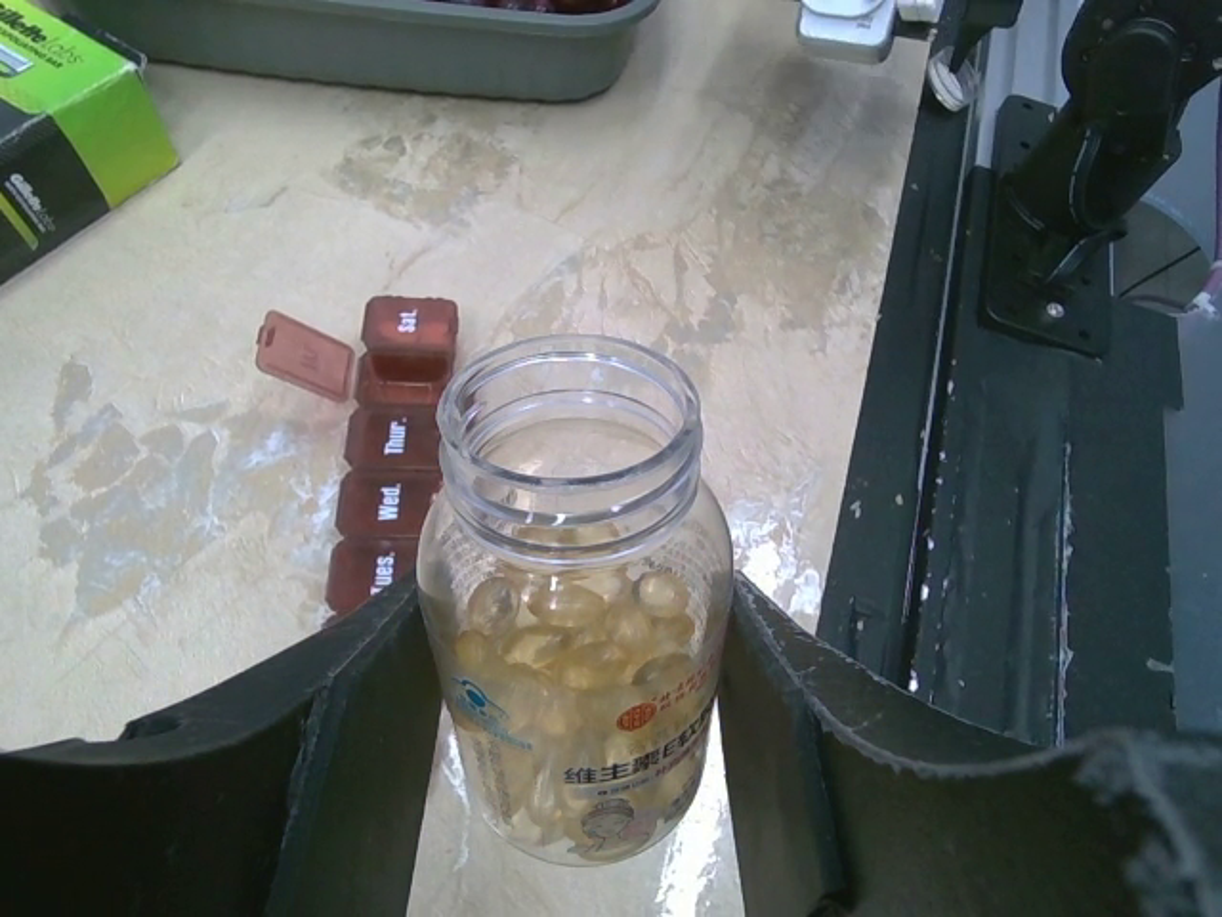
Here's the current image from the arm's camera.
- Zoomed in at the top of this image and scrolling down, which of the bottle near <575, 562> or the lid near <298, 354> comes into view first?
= the lid
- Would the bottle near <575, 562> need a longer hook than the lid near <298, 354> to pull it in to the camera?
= no
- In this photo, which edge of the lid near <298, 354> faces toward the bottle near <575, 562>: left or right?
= right
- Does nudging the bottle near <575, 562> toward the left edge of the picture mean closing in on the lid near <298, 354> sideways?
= yes
